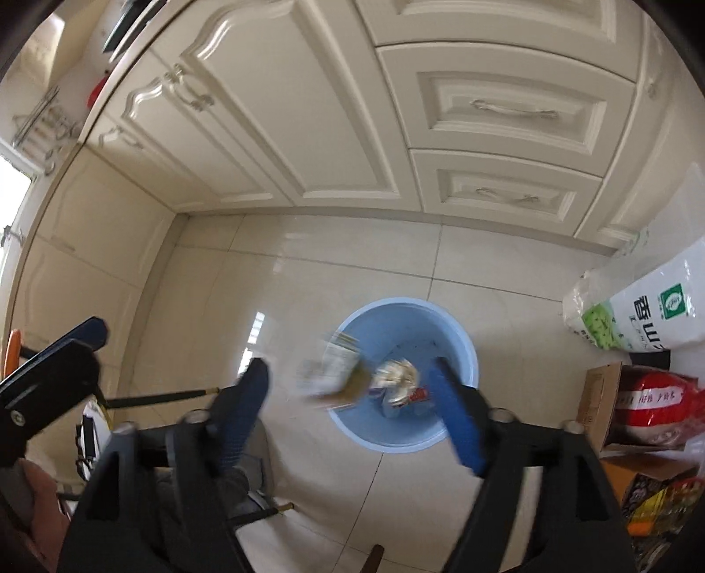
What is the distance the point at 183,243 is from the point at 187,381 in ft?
2.14

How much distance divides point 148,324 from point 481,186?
4.606 ft

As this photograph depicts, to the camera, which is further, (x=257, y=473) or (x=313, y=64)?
(x=257, y=473)

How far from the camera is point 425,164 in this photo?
48.4 centimetres

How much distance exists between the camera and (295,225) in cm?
87.5

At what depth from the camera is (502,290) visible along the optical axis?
1.939ft

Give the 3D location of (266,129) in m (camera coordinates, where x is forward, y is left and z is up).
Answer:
(0.502, 0.175, 0.350)

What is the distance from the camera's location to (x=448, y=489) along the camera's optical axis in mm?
464

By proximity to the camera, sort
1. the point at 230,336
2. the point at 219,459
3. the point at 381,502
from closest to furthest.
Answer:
the point at 219,459, the point at 381,502, the point at 230,336

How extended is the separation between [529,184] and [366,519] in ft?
2.74

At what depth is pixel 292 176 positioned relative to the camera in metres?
0.67

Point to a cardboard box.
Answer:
(651,405)

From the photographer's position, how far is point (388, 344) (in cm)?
59.3

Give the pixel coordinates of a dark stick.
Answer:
[162,397]

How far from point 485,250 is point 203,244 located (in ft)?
3.48

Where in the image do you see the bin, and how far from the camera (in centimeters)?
(462, 348), 37.8 centimeters

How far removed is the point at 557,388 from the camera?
46.2 centimetres

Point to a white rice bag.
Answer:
(648, 313)

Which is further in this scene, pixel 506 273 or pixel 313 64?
pixel 506 273

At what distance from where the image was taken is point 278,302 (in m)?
0.80

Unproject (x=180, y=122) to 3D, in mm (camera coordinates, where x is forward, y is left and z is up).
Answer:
(498, 424, 427)
